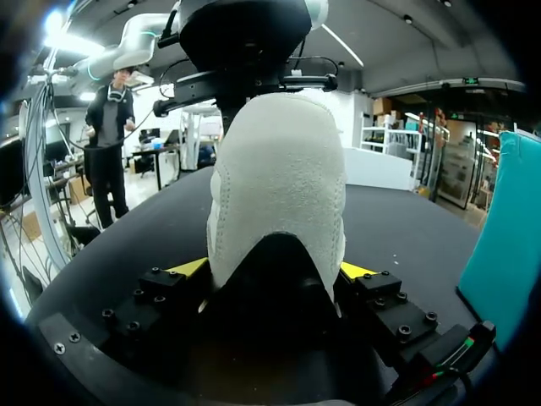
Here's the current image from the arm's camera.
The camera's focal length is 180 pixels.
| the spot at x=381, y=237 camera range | 198 mm |
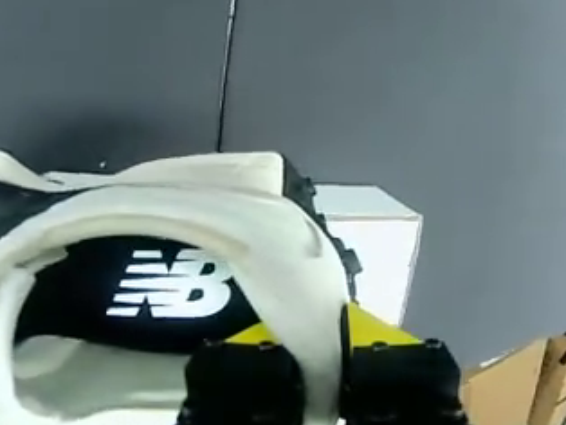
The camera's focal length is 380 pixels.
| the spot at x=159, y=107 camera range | 360 mm |
